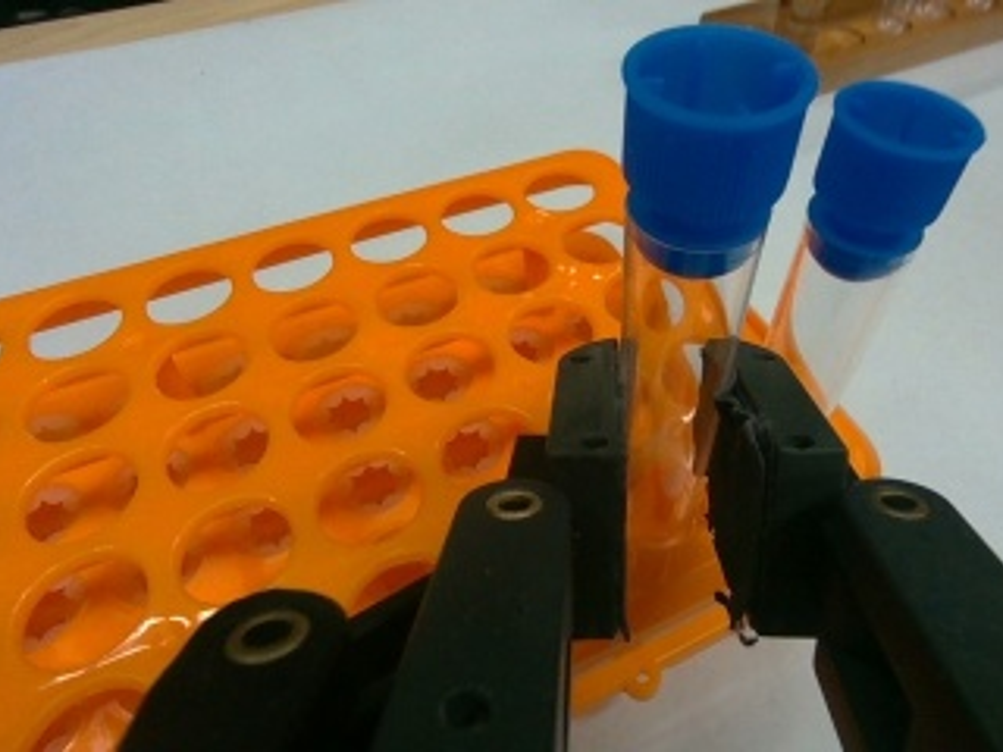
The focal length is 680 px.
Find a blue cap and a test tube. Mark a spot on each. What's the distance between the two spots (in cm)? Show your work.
Blue cap: pixel (719, 79), depth ~ 5.5 cm
Test tube: pixel (904, 142), depth ~ 7.4 cm
Gap across the image ~ 2.4 cm
Depth gap = 7.4 - 5.5 = 1.9 cm
Distance = sqrt(gap across the image**2 + depth gap**2) = sqrt(2.4**2 + 1.9**2) = 3.1 cm
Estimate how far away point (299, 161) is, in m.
0.267
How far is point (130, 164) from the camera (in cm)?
26.3
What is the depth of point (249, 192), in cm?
25.4
